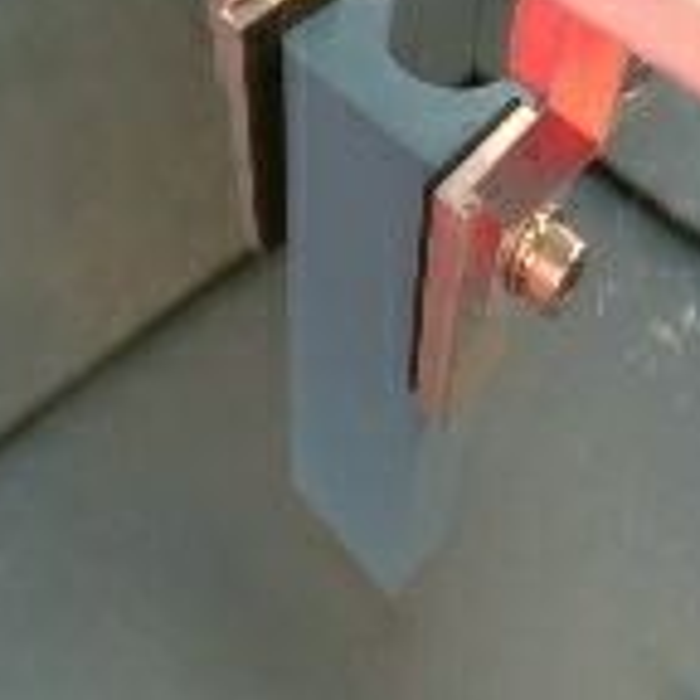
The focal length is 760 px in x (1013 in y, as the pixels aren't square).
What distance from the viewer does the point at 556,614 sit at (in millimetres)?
233

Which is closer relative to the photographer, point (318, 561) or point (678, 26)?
point (678, 26)

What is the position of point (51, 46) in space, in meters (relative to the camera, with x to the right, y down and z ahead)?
(-0.102, -0.077, 0.261)

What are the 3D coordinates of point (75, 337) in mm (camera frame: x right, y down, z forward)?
(-96, -3, 263)

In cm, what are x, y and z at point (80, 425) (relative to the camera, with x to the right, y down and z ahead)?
(-9.4, 2.0, 26.2)

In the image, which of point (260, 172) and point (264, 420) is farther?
point (264, 420)

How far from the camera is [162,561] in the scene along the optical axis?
23.5 centimetres

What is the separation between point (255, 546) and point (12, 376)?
93 mm

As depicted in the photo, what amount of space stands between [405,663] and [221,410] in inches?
3.73

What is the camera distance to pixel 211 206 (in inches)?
11.55

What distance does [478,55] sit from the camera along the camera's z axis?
1.223 feet

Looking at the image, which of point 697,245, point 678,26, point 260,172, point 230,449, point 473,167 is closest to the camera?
point 678,26

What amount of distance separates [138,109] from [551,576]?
18.9 centimetres

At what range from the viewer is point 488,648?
0.740ft

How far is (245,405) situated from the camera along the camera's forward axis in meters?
0.270

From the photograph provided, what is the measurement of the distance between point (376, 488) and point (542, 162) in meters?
0.078

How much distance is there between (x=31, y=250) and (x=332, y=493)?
0.442 feet

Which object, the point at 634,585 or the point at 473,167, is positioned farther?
the point at 634,585

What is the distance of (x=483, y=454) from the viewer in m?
0.264

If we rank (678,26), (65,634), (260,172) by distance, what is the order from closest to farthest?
(678,26) < (260,172) < (65,634)

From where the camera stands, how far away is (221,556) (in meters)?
0.238

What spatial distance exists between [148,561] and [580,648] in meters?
0.135

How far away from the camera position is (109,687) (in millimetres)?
212
